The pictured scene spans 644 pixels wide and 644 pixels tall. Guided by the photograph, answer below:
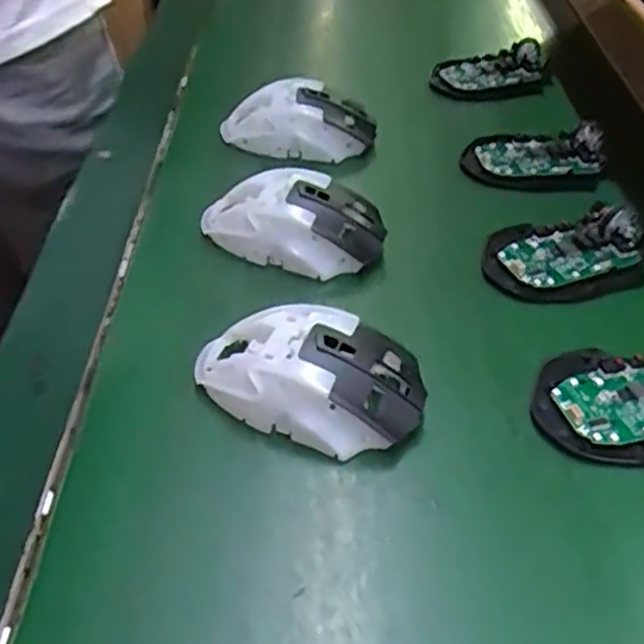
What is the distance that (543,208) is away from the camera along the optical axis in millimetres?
484

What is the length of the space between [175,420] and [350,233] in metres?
0.158

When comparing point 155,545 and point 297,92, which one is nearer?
point 155,545

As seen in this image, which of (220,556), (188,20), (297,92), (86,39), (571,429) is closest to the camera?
(220,556)

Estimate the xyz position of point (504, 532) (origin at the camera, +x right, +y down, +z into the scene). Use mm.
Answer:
(79, 91, 306)

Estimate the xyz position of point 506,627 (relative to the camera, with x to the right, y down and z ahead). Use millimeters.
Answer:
(72, 119, 276)

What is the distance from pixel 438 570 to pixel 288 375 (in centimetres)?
10.8

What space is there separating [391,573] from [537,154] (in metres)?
0.352

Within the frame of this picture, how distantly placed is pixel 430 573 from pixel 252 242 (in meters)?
0.213

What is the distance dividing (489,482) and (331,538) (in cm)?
7.8

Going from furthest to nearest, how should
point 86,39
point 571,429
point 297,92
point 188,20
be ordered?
1. point 188,20
2. point 86,39
3. point 297,92
4. point 571,429

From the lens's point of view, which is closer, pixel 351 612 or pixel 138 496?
pixel 351 612

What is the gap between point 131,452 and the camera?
344mm

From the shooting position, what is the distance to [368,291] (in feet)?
1.377

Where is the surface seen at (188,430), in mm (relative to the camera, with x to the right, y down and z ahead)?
(-66, 54, 351)

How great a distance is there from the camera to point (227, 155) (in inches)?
20.56

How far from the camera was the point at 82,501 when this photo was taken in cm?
32.7

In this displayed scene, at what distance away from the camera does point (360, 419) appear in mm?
332

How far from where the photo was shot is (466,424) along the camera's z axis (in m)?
0.348

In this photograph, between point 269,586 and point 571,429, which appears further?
point 571,429

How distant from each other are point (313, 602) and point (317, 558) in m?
0.019

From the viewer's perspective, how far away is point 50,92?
0.580 metres

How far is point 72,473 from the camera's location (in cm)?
33.4
